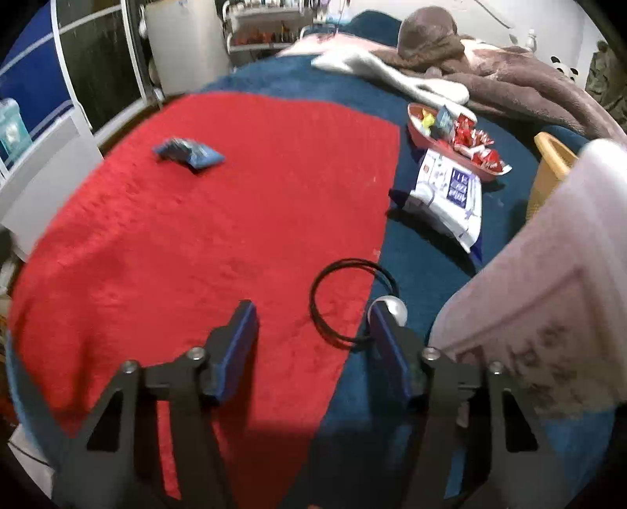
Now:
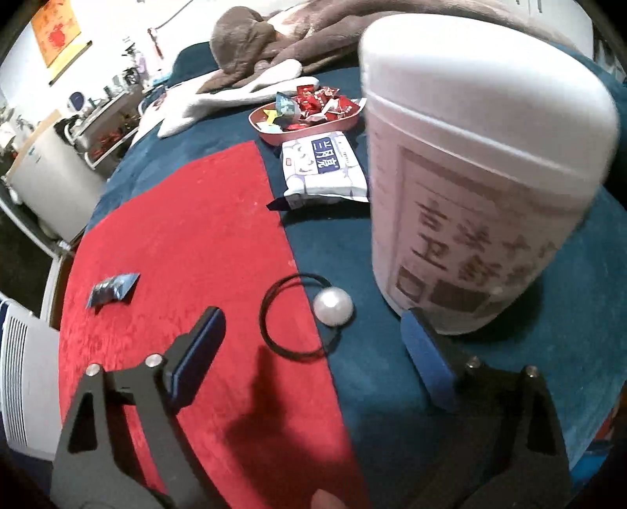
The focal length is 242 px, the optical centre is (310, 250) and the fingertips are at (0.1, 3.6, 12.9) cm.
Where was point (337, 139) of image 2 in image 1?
[474, 182]
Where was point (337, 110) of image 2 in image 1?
[484, 159]
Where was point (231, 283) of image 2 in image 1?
[309, 231]
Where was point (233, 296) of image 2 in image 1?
[305, 243]
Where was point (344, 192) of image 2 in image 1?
[456, 231]
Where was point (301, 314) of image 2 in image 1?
[355, 300]
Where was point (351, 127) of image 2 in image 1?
[486, 181]
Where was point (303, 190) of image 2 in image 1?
[428, 202]
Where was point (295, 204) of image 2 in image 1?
[409, 207]
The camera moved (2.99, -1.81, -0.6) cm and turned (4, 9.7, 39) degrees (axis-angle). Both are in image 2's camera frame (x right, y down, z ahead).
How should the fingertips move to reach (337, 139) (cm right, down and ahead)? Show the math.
Same point in image 1: (474, 182)
Lens distortion: too large to triangulate
Depth ≈ 23.9 cm
Right of the camera ≈ 2.9 cm
Down from the camera ≈ -12.0 cm
Offset = (right, down, depth) - fingertips = (2.9, -12.0, 23.9) - (0.1, 3.6, 12.9) = (2.8, -15.6, 11.0) cm
Between the fingers? no
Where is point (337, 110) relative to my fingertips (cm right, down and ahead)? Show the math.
Same point in image 1: (484, 159)
Lens distortion: too large to triangulate
Depth ≈ 27.2 cm
Right of the camera ≈ 3.6 cm
Down from the camera ≈ -18.1 cm
Offset = (right, down, depth) - fingertips = (3.6, -18.1, 27.2) - (0.1, 3.6, 12.9) = (3.5, -21.7, 14.3) cm
Between the fingers? no
